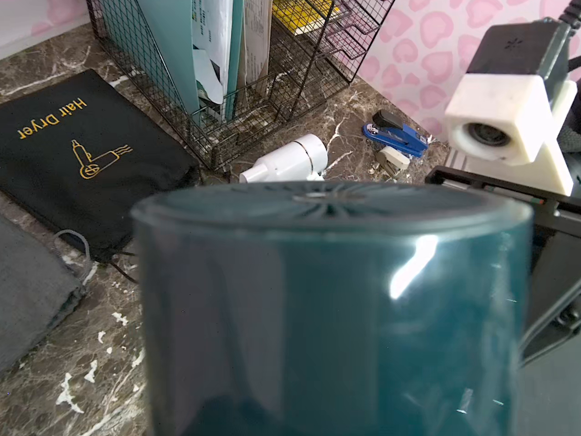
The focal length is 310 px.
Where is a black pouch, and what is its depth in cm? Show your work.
Location: (66, 146)
Edges: (25, 208), (114, 88)
Size in pixels = sqrt((114 - 25)**2 + (208 - 88)**2) = 149 px
Physical size ~ 20.6 cm
Depth = focal length * physical size / size in pixels = 310 * 20.6 / 149 = 42.9 cm
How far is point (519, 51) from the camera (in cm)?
12.1
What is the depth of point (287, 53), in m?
0.688
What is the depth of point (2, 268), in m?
0.351
